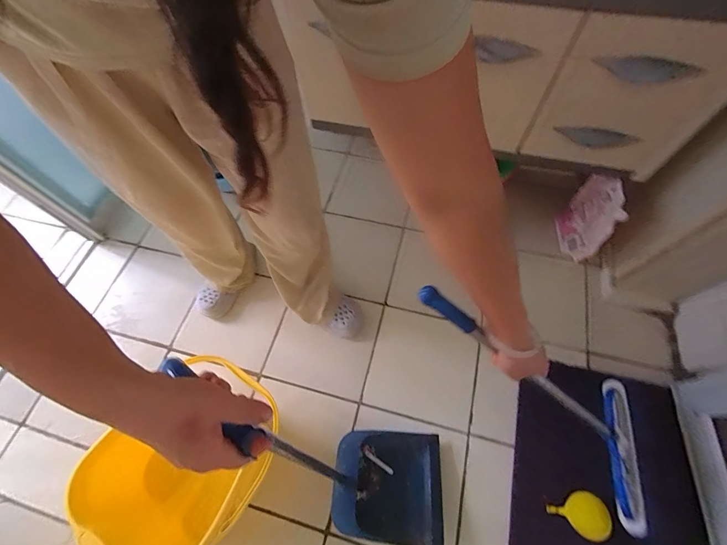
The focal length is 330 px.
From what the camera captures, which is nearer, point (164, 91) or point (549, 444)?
point (164, 91)

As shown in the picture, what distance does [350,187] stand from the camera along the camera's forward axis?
1293 millimetres

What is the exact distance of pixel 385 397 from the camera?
3.064ft

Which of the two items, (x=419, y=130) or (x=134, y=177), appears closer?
(x=419, y=130)

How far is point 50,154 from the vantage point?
3.513ft

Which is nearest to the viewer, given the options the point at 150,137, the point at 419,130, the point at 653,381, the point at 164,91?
the point at 419,130

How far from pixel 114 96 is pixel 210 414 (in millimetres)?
433

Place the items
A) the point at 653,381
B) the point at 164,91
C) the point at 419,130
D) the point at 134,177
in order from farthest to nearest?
the point at 653,381 > the point at 134,177 > the point at 164,91 > the point at 419,130

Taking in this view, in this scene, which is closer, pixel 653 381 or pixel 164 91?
pixel 164 91

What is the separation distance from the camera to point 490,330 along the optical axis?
417 mm

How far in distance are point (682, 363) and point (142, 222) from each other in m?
1.768

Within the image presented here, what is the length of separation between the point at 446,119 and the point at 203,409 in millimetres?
278

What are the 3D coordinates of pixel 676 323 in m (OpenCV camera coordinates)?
(0.915, 0.150, 0.966)

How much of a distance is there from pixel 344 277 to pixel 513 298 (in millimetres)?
736

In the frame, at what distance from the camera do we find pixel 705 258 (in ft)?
3.012

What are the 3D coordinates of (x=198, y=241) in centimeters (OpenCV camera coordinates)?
(-39.6, -7.4, 79.1)

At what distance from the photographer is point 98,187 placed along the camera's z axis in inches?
45.24

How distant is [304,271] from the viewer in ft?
2.886

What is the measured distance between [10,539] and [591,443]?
1.438m

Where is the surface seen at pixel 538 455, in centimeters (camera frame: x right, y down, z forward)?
(44.4, 46.5, 83.9)

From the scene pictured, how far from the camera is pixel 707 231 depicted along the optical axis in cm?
90.3

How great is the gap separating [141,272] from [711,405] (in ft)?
5.535

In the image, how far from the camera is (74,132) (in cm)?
47.5
